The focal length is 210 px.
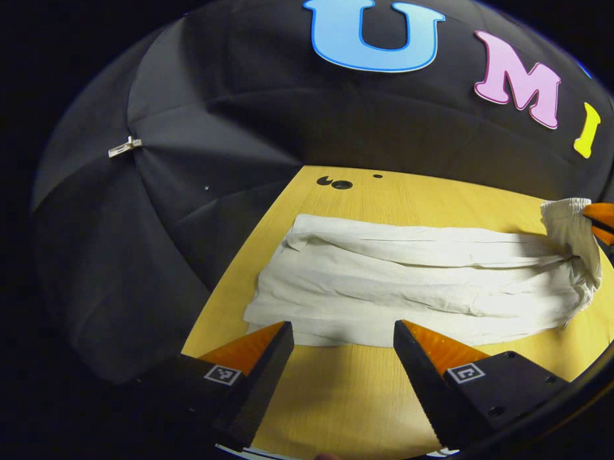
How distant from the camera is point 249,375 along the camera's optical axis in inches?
2.84

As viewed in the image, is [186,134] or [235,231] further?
[235,231]

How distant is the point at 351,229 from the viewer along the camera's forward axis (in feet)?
1.157

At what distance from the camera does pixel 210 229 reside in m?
0.627

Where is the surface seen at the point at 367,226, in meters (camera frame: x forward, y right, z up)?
(0.358, 0.106, 0.007)

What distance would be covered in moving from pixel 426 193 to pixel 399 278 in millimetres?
347

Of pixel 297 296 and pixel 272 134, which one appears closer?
pixel 297 296

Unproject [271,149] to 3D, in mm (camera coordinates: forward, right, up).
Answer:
(617, -120, 285)

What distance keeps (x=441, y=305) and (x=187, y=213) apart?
669 mm

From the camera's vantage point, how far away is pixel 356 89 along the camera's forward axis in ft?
1.255

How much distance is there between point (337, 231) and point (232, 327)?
233mm

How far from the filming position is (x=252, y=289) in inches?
10.27

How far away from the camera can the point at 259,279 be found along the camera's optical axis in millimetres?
260

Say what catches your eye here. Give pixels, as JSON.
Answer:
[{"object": "gathered waist", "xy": [569, 218]}, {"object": "wooden table", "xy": [343, 398]}]

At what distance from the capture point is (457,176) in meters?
0.517

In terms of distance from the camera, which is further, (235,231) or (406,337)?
(235,231)

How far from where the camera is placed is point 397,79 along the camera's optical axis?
1.086ft

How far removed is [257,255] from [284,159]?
0.451 meters
